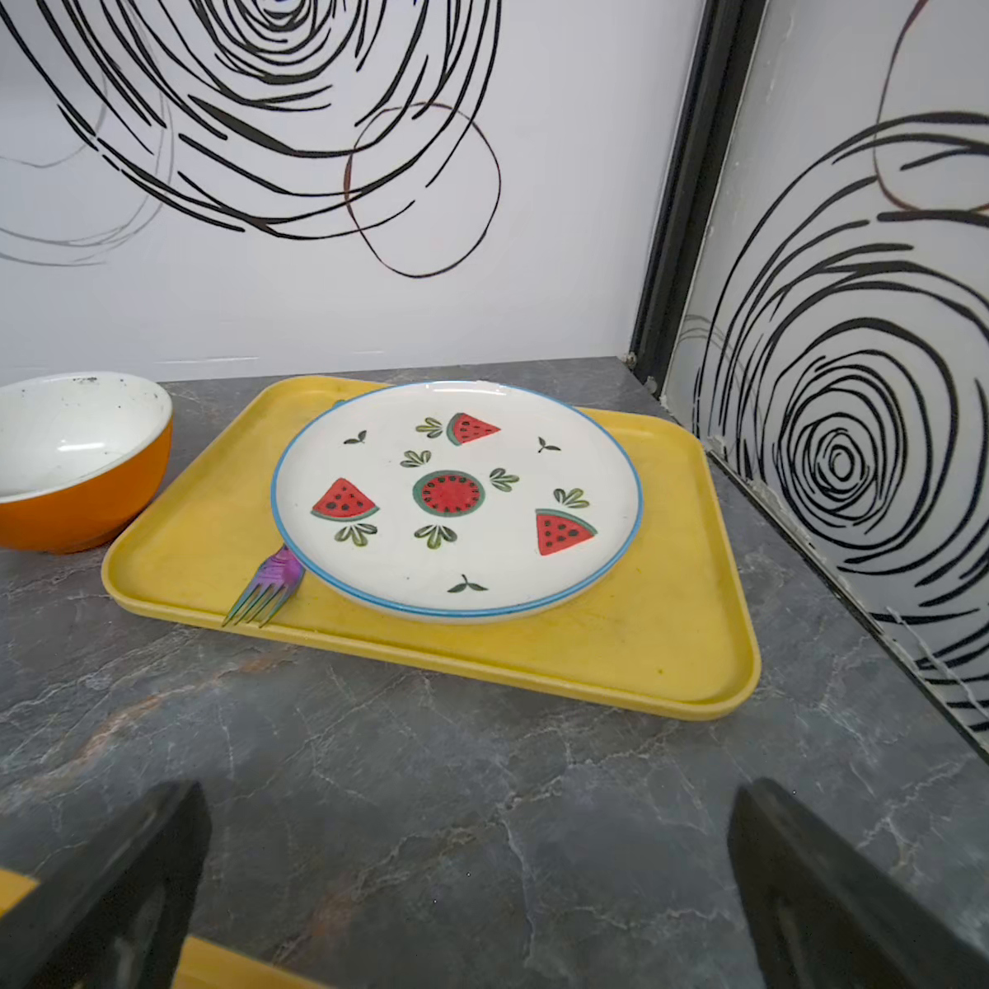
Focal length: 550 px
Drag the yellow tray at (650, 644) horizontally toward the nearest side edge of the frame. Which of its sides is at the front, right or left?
right
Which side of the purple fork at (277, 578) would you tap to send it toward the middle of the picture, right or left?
left
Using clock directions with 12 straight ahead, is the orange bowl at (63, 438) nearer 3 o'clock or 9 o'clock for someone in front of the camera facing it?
3 o'clock
